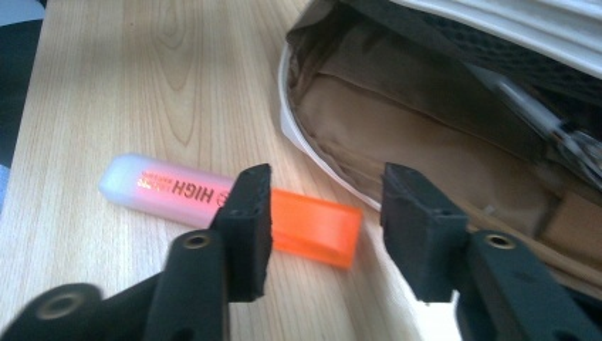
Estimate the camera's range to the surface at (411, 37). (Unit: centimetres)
12.2 centimetres
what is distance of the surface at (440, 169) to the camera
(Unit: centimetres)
13.4 centimetres
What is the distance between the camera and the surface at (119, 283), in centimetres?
13.2 centimetres
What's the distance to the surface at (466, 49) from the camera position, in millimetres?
107 millimetres
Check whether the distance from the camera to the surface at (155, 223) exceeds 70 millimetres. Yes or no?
yes
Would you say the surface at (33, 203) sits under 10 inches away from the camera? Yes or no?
yes
